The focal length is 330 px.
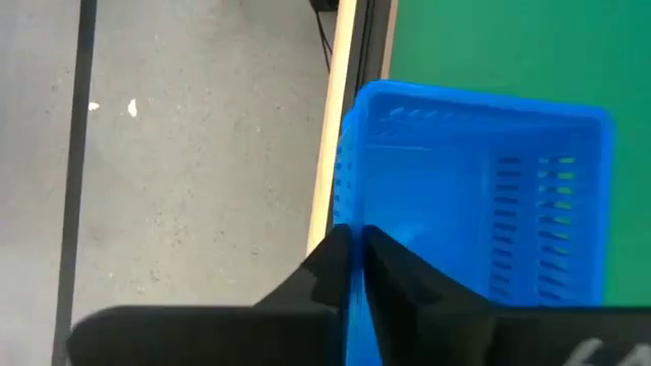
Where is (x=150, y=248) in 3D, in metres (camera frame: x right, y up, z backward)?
(-0.648, -0.227, -1.190)

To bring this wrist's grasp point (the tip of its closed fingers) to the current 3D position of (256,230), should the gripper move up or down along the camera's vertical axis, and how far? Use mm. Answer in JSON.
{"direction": "down", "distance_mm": 130}

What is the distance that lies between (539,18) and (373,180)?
13.6cm

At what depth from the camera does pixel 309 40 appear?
104.4 cm

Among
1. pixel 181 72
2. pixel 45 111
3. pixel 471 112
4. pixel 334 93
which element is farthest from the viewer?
pixel 45 111

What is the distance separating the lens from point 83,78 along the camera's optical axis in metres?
1.209

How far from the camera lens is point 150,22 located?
114.4 centimetres

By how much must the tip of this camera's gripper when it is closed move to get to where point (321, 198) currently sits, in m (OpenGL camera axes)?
(-0.014, 0.011, -0.093)

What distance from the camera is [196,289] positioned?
1.163 metres

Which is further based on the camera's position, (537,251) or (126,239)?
(126,239)

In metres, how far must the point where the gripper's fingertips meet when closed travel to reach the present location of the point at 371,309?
0.022

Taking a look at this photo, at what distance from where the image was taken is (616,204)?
18.2cm

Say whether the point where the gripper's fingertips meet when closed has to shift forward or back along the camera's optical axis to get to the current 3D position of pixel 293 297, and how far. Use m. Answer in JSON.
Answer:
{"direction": "back", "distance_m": 0.048}

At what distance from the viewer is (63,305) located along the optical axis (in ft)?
4.185

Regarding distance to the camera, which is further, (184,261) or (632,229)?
(184,261)

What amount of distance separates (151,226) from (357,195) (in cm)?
127.8

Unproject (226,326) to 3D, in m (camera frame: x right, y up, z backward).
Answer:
(-0.011, -0.015, -0.035)

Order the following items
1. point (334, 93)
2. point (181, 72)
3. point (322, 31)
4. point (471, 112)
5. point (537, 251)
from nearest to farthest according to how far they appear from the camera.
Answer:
point (471, 112) → point (537, 251) → point (334, 93) → point (322, 31) → point (181, 72)

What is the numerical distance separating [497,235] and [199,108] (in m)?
1.131

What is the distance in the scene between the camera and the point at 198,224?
3.771 ft

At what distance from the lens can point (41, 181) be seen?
49.96 inches

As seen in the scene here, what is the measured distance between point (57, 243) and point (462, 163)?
5.210 ft

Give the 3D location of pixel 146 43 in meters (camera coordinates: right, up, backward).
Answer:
(-0.639, 0.504, -1.151)

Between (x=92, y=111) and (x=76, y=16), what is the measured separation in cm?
34.9

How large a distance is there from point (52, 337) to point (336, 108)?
1682mm

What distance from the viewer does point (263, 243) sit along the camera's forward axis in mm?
1109
